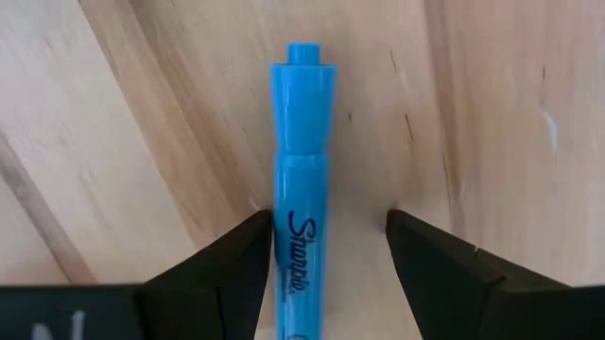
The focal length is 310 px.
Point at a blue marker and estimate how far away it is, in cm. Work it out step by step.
Position in the image: (301, 179)
Endpoints: (274, 191), (328, 191)
Size in the image = 328 − 274 = 54 px
Physical size ≈ 1.6 cm
Depth = focal length × physical size ÷ size in the image = 310 × 1.6 ÷ 54 = 9.2 cm
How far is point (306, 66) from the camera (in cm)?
7.5
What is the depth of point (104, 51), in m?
0.088
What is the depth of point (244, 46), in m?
0.088
